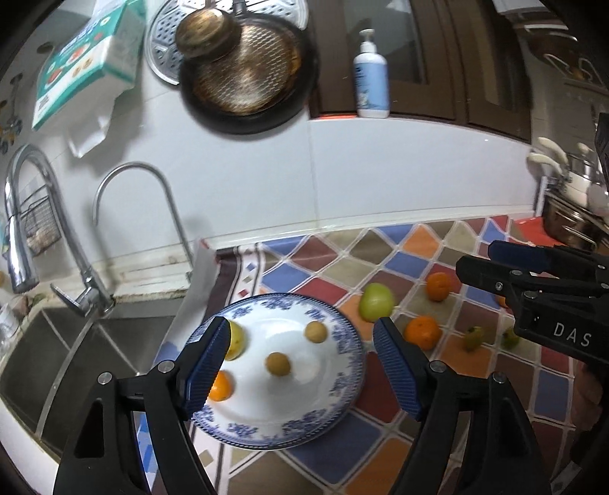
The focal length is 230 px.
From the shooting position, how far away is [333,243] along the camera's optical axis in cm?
42.9

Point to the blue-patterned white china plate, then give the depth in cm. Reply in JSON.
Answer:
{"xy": [342, 344], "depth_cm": 25.2}

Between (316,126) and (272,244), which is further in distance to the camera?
(272,244)

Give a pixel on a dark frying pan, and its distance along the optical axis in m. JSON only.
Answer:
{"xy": [246, 83], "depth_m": 0.264}

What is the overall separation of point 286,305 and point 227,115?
298mm

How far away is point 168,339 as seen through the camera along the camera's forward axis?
0.876 feet

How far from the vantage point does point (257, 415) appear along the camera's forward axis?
190mm

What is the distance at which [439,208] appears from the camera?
17.51 inches

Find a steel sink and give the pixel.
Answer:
(75, 342)

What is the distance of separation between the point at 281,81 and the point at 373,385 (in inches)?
16.08

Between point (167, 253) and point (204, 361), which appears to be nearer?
point (204, 361)

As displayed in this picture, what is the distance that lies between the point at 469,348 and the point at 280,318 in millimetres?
252

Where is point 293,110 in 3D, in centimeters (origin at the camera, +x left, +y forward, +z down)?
(1.4, 31.9, -23.6)

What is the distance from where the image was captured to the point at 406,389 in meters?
0.07

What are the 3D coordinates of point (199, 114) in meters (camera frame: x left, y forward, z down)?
(0.163, 0.296, -0.231)

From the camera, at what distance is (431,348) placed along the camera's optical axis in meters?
0.23

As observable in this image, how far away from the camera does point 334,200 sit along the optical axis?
0.42 m

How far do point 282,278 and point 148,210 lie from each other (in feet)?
0.99

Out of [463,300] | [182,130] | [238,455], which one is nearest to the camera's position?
[238,455]

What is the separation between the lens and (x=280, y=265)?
1.408 ft
